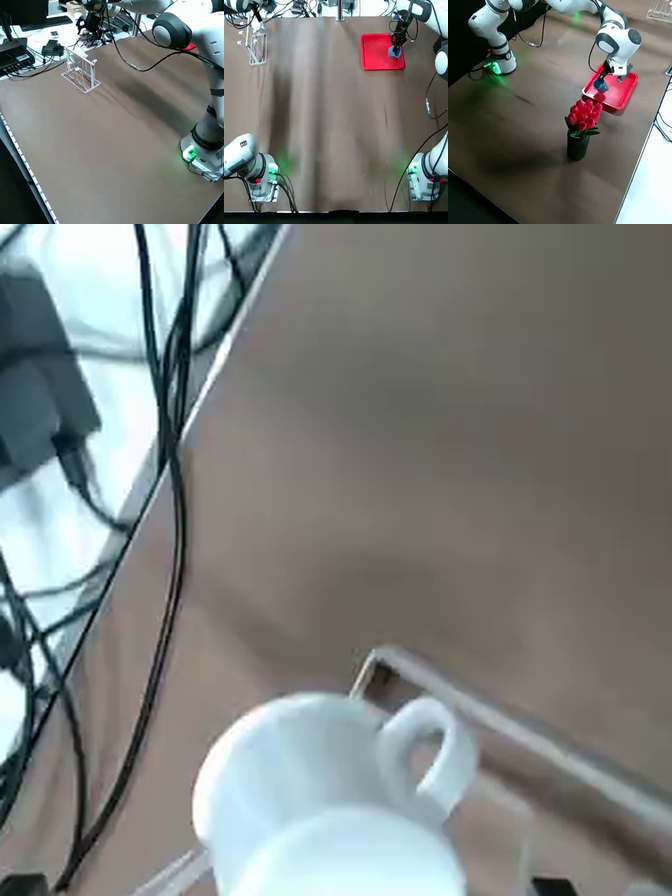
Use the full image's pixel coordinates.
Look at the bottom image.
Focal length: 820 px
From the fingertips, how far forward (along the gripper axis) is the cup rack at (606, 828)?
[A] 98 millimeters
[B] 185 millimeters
[B] 185 millimeters

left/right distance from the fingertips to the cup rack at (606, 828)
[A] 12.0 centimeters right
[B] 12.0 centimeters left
[A] 12.0 centimeters right

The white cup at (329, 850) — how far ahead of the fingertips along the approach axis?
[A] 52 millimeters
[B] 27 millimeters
[A] 52 millimeters

